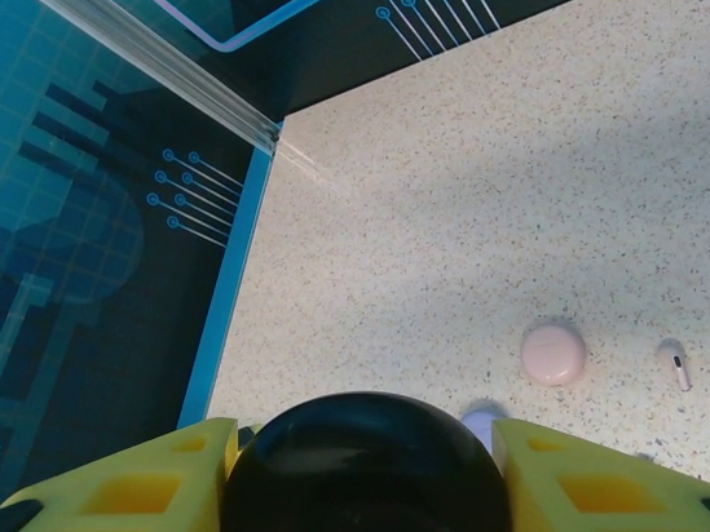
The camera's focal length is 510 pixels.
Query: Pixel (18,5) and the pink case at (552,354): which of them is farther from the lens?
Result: Pixel (18,5)
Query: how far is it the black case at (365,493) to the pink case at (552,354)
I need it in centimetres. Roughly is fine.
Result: 36 centimetres
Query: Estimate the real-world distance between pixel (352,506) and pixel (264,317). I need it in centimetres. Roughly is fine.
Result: 61 centimetres
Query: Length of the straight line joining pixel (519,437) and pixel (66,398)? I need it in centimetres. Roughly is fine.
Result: 67 centimetres
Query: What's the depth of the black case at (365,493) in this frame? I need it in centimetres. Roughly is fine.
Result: 7 centimetres
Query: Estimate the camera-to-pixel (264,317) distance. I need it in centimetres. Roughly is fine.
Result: 67 centimetres
